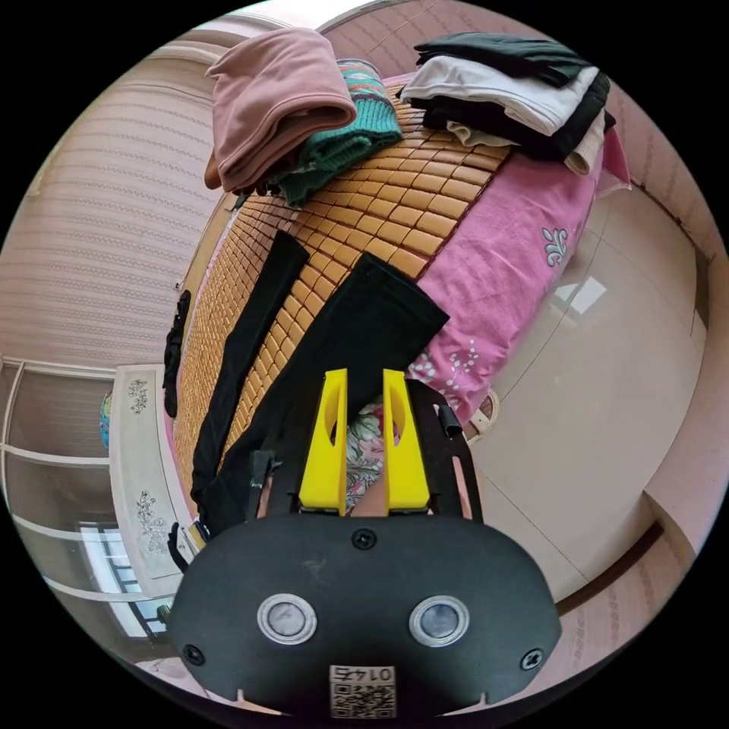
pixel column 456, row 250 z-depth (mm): 148
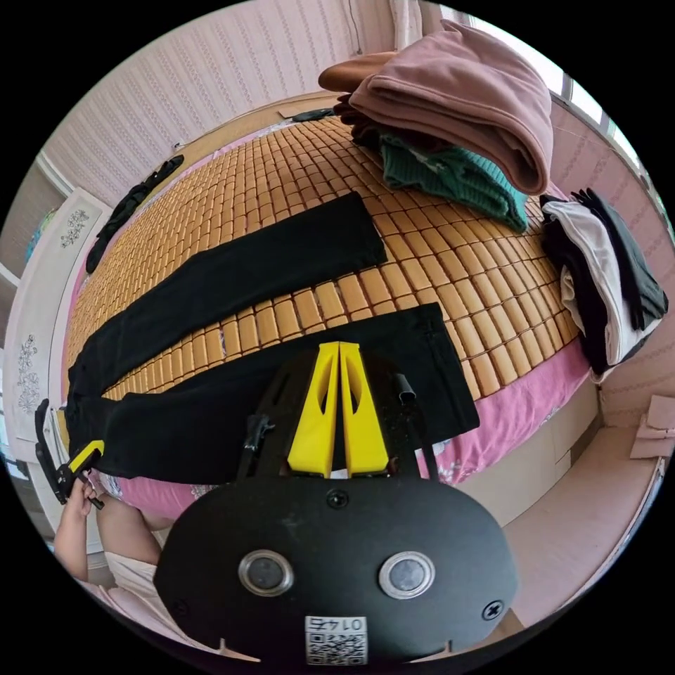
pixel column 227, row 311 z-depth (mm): 189
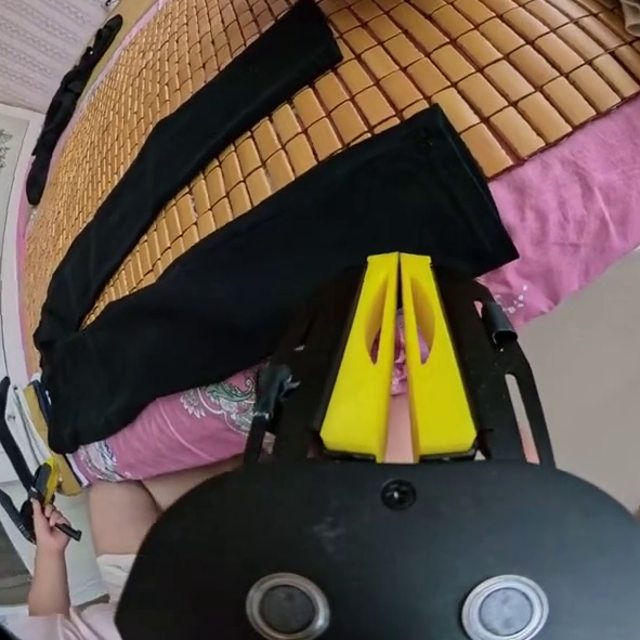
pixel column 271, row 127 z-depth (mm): 222
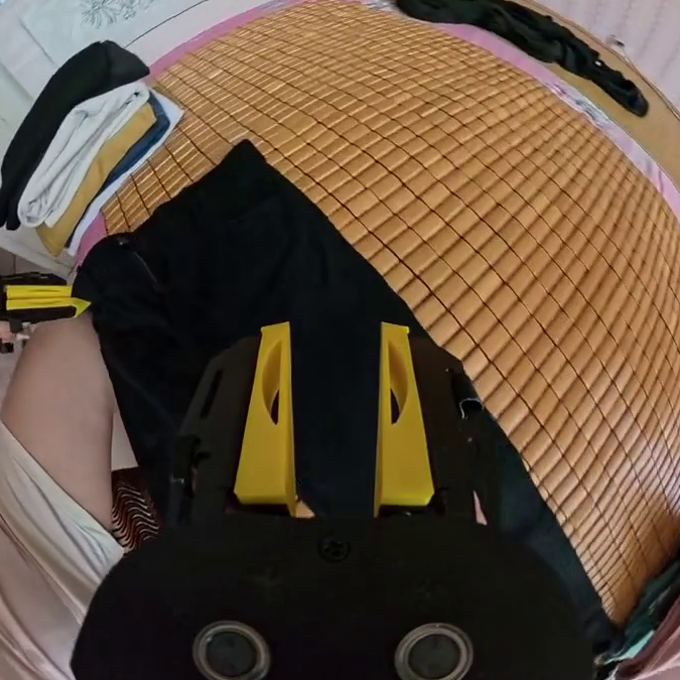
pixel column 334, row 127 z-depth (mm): 292
